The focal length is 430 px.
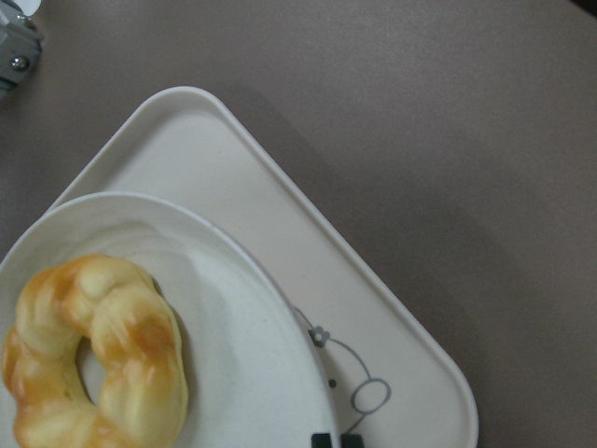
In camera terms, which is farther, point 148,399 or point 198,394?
point 198,394

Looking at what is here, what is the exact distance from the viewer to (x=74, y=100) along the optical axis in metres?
0.254

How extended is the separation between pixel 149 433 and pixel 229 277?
0.069 metres

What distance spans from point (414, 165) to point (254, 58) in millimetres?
98

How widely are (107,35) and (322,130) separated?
14.6 cm

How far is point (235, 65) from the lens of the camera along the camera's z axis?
0.221 meters

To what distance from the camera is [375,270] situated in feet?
0.625

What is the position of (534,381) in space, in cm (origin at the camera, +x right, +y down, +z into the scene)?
(9.1, 6.2, 16.8)

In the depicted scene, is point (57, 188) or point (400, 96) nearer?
point (400, 96)

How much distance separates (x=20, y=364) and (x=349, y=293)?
154mm

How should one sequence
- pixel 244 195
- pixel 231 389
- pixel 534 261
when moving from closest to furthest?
1. pixel 534 261
2. pixel 231 389
3. pixel 244 195

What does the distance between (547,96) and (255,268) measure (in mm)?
136

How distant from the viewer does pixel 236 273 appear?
0.187m

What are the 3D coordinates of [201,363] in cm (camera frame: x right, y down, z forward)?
(-4.5, 6.5, 19.9)

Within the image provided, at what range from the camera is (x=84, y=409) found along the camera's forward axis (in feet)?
0.634

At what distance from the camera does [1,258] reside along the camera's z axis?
0.862 ft

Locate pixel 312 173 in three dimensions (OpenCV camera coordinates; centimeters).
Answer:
(0.6, -2.3, 20.3)

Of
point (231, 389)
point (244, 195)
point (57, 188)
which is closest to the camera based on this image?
point (231, 389)

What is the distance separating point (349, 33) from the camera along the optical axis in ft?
0.665

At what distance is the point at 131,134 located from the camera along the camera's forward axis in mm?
230

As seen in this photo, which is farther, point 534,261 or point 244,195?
point 244,195

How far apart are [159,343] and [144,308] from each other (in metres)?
0.016

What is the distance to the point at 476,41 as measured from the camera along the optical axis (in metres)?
0.184
